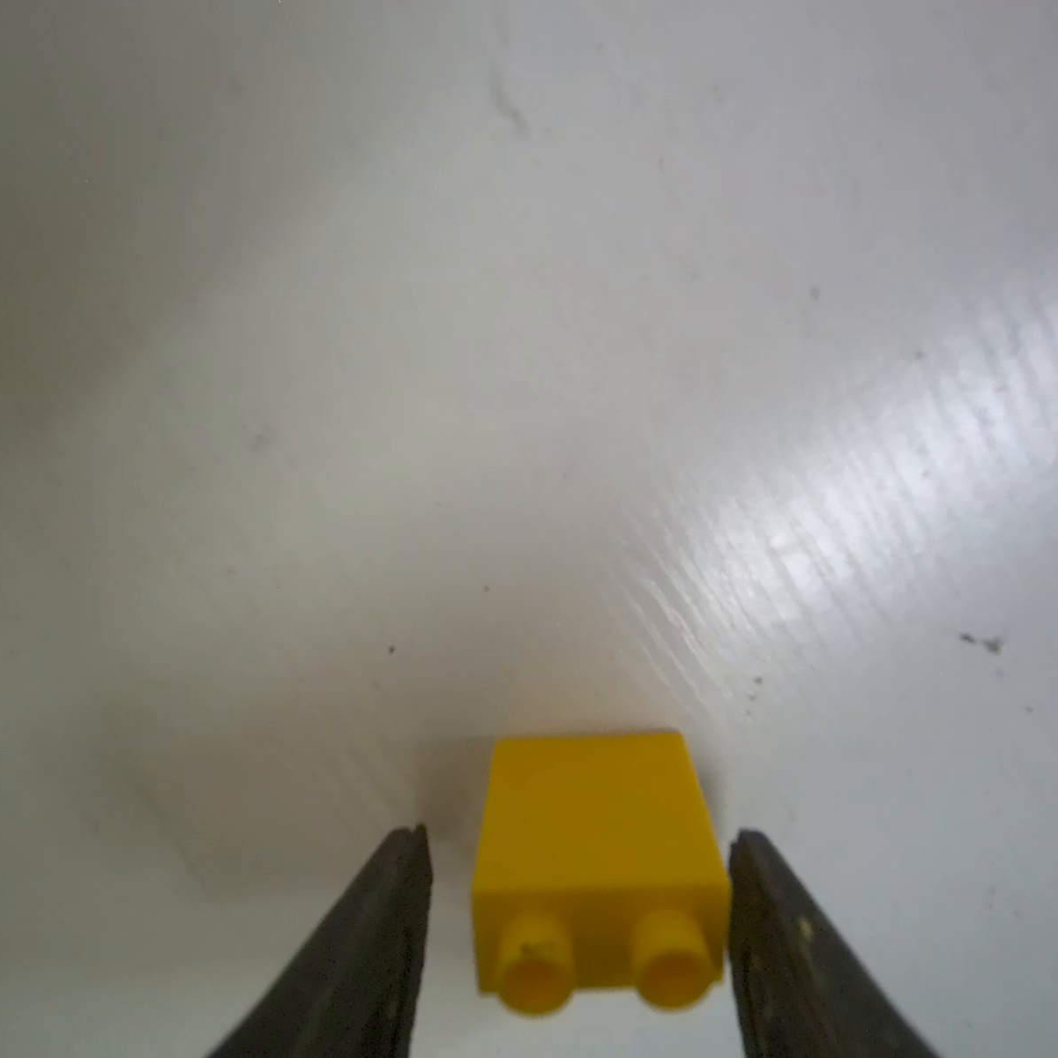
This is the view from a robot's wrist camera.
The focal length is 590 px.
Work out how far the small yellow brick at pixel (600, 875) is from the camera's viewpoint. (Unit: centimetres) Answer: Somewhere near 7.2 centimetres.
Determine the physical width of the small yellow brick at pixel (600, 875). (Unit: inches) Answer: Probably around 1.2 inches.
